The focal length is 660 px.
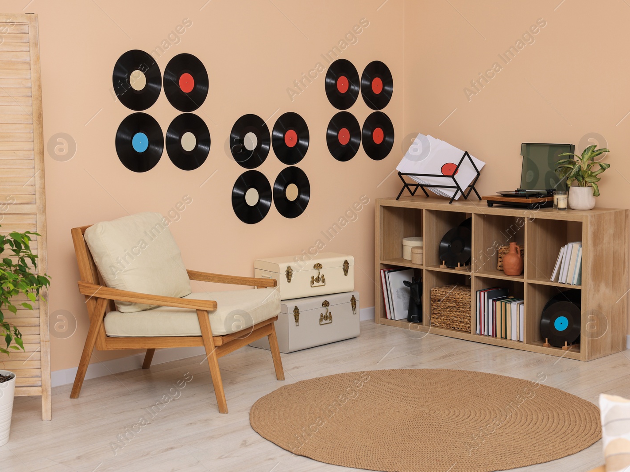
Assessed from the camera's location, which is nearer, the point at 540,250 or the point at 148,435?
the point at 148,435

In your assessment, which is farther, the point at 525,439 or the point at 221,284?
the point at 221,284

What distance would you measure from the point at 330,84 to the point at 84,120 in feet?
5.69

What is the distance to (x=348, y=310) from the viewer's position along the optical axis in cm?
422

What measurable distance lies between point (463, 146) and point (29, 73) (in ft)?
9.62

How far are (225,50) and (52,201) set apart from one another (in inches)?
53.2

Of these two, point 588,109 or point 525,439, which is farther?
point 588,109

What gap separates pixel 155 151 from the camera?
371 cm

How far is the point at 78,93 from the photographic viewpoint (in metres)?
3.42

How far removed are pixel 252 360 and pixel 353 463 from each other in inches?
59.5

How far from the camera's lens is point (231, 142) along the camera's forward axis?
13.2 feet

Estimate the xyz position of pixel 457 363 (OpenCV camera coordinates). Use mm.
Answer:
(803, 718, 3710)

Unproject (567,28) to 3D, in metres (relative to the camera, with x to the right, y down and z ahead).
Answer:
(1.56, -1.28, 4.05)

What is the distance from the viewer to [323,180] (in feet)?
14.9

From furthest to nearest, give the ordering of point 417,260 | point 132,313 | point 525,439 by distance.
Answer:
1. point 417,260
2. point 132,313
3. point 525,439

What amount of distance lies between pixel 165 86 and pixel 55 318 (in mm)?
1387

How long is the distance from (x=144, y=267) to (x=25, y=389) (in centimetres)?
74

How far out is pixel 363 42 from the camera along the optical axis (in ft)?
15.4

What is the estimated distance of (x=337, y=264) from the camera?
420 cm

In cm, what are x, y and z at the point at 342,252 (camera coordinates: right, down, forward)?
(20, 12, 469)

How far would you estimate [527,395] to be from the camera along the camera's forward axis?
3.10 metres

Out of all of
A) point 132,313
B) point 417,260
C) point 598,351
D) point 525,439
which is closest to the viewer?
point 525,439

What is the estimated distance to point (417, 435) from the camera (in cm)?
266
